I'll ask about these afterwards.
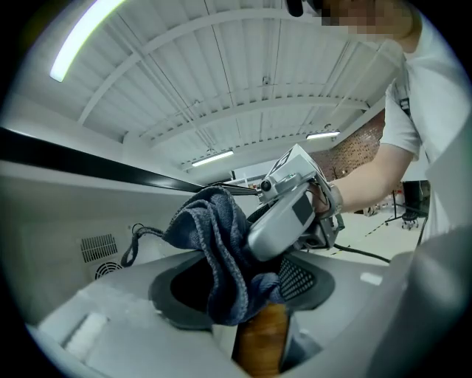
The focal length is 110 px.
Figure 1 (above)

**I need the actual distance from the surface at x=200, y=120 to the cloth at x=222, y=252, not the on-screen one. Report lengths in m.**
2.41 meters.

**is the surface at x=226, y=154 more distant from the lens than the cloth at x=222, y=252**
Yes.

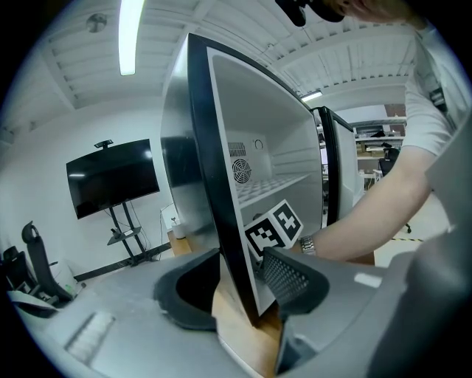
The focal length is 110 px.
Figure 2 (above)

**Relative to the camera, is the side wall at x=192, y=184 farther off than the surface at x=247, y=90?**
No.

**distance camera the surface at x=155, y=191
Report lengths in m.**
1.23 meters.

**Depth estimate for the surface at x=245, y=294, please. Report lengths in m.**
0.12 meters.

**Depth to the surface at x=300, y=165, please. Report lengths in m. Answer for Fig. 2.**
0.37 meters.

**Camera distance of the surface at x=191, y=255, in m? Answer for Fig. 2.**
0.09 meters.

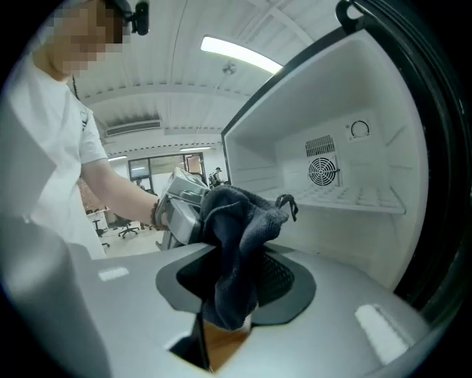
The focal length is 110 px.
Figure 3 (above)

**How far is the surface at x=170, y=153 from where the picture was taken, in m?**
4.13 meters.

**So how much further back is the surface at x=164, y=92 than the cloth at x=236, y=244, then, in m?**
1.30 meters.

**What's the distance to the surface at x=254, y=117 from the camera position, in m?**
0.23 meters.

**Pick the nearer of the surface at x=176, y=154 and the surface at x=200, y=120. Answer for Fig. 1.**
The surface at x=200, y=120.

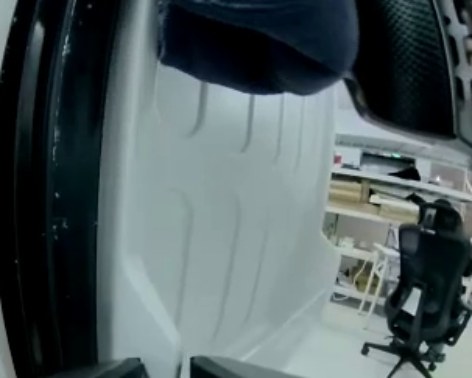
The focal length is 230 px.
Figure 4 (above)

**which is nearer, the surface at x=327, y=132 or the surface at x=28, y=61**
The surface at x=28, y=61.

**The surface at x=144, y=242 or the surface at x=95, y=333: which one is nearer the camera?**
The surface at x=95, y=333.

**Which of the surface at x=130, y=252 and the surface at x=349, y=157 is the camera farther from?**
The surface at x=349, y=157.

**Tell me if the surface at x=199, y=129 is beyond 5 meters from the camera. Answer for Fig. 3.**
No.

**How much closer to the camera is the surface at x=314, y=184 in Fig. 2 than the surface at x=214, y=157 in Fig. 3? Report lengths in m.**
4.27 meters.

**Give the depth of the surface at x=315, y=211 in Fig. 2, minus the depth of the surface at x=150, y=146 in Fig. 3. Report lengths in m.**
-3.25 meters.

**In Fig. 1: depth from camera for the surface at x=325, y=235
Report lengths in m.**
0.12 meters.

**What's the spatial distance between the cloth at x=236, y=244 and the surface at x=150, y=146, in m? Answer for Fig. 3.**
5.23 meters.

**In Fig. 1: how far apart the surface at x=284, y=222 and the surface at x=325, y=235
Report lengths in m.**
0.10 meters.

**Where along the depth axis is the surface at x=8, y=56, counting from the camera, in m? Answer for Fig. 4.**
0.08 meters.

